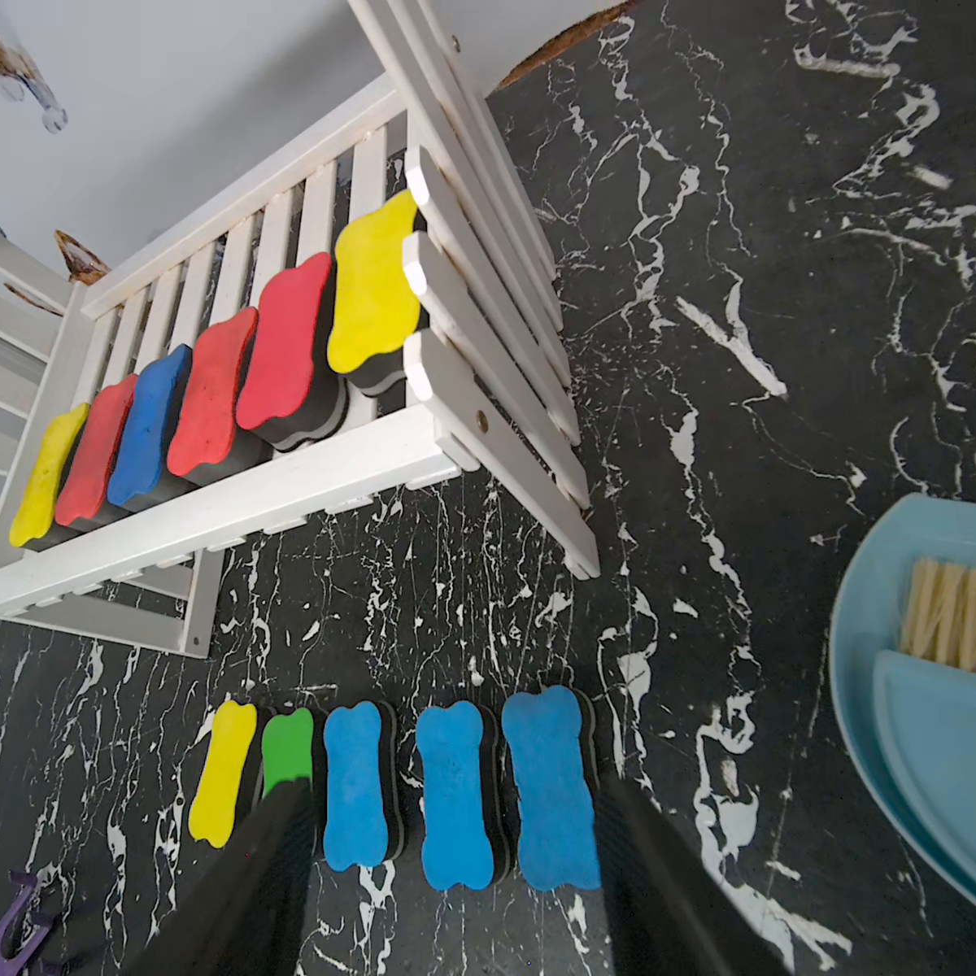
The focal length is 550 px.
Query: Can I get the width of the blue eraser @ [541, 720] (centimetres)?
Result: Somewhere near 3.0 cm.
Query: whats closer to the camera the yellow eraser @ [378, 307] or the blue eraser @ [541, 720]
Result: I'd say the yellow eraser.
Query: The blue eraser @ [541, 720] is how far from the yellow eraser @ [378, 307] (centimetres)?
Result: Around 17.5 cm, point to point.
